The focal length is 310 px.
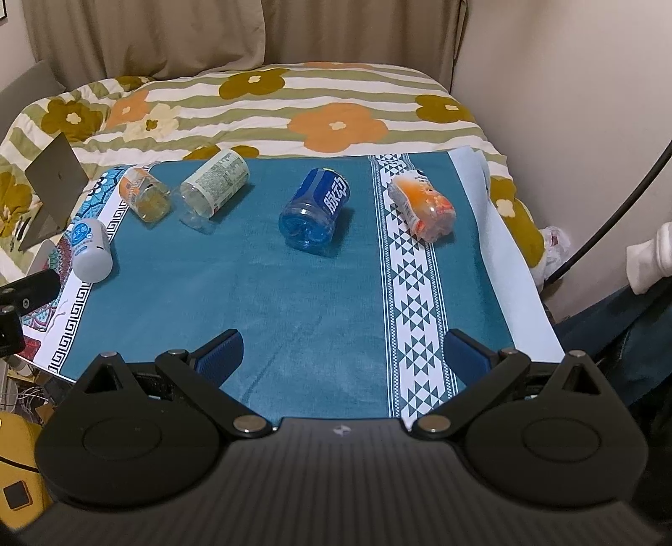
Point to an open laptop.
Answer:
[50,185]

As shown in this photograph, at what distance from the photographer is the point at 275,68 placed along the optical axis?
1.079 meters

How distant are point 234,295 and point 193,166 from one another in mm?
274

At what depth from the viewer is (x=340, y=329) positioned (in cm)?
32.1

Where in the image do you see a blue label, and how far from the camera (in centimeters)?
(81, 232), 31.6 centimeters

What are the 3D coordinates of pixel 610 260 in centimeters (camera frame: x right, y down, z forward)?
(64.5, -0.6, 54.3)

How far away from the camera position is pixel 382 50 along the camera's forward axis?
120.7cm

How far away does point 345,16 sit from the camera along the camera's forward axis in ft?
3.528

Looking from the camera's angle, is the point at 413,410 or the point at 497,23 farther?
the point at 497,23

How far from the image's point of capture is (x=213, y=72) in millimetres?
1146

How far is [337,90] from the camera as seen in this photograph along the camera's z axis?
978 millimetres

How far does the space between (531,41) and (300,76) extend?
82.4cm

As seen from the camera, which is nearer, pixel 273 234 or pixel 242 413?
pixel 242 413

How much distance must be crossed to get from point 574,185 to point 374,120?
602 mm

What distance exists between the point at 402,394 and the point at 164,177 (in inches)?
19.20

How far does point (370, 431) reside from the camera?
55 mm

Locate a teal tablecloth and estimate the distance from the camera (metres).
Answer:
(210, 294), 0.339 metres

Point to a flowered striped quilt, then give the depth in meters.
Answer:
[273, 109], 0.917 meters

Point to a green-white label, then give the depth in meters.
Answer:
(213, 186), 0.372 meters

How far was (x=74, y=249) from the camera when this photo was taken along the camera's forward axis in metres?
0.298

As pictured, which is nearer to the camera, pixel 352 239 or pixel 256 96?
pixel 352 239

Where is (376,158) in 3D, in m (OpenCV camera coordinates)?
(0.059, -0.176, 0.508)
